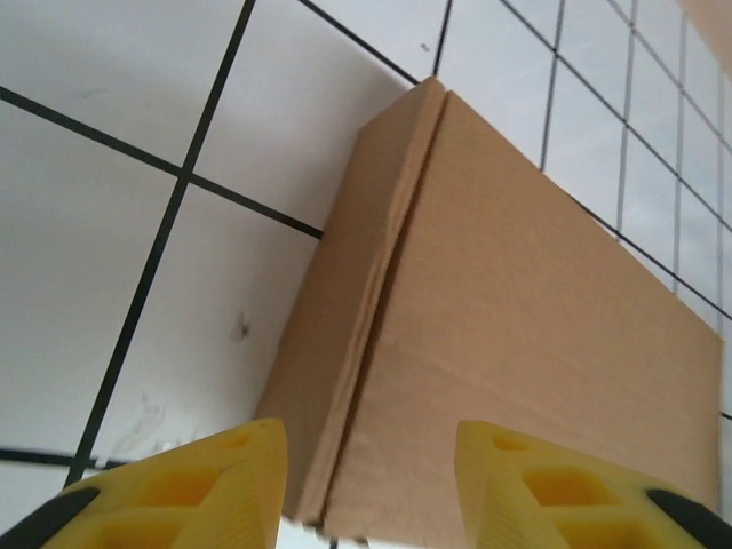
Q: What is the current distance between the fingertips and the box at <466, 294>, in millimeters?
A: About 85 millimeters from the box at <466, 294>.
